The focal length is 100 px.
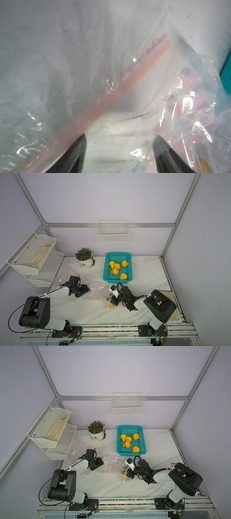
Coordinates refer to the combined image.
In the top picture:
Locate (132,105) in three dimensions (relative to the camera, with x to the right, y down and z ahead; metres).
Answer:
(0.020, 0.020, 0.110)

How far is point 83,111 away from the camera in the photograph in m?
0.092

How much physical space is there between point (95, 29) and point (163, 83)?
0.094 m

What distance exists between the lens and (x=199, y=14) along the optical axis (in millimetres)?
112

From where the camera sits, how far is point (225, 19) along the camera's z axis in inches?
5.27

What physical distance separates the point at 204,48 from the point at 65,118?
0.194m

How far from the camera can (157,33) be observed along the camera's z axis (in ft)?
0.319

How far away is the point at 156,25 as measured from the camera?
9.5cm

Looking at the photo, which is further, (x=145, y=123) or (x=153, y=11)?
(x=145, y=123)

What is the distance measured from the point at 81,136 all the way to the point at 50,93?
0.045m

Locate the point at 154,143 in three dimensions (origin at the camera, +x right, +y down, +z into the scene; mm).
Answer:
(38, 51, 92)

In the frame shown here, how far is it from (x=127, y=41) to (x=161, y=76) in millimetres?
58

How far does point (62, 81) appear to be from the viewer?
0.261 feet

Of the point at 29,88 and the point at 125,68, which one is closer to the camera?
the point at 29,88

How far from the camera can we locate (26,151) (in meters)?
0.083

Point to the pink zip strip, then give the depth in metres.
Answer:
(120, 91), 0.100 metres

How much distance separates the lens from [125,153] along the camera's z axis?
12.5 cm
